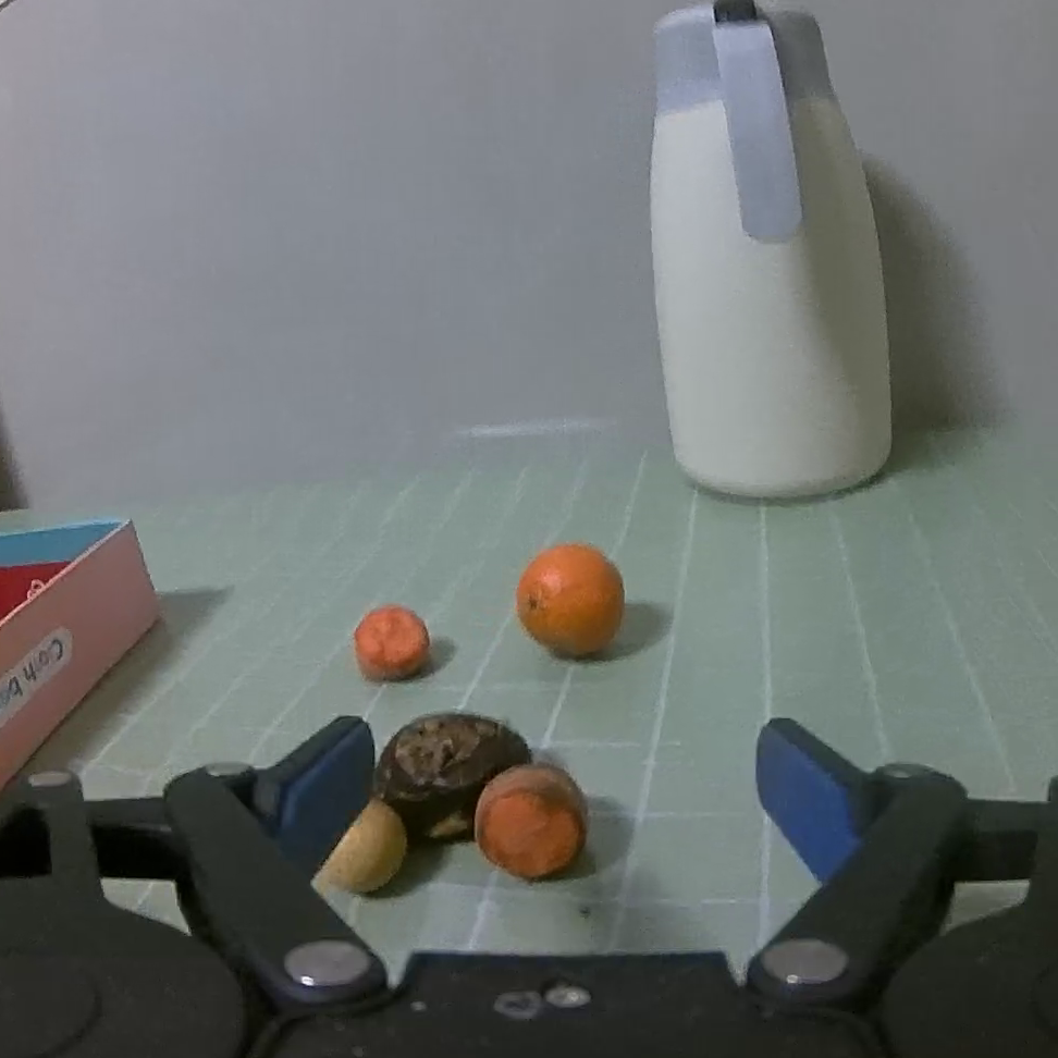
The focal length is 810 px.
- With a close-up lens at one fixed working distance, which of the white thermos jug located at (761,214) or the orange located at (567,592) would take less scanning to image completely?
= the orange
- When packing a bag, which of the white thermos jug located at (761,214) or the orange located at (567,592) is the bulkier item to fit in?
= the white thermos jug
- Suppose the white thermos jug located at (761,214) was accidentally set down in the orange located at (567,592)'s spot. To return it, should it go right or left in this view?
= right
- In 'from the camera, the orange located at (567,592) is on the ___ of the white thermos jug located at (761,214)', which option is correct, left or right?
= left
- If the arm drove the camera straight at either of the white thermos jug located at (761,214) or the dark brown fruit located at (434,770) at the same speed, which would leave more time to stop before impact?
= the white thermos jug
